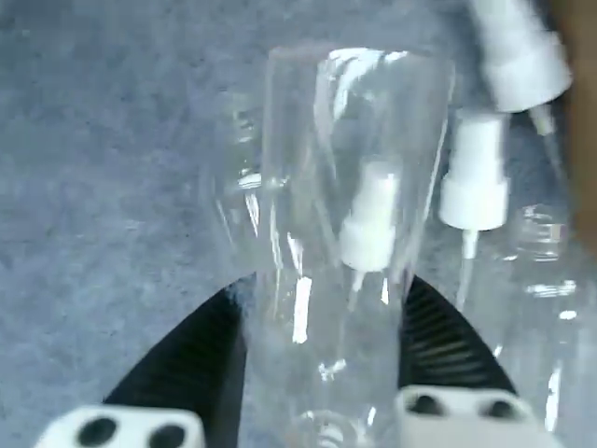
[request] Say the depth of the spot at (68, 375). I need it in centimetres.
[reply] Estimated at 21.5 cm.
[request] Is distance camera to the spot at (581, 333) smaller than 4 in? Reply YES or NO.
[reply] NO
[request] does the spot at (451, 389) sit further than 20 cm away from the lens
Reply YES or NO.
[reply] NO
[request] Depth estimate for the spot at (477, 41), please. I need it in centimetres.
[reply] It's about 14.3 cm away.
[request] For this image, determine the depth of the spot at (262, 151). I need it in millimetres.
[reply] The camera is 155 mm from the spot at (262, 151).
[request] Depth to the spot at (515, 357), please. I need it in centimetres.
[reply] I'd say 20.6 cm.
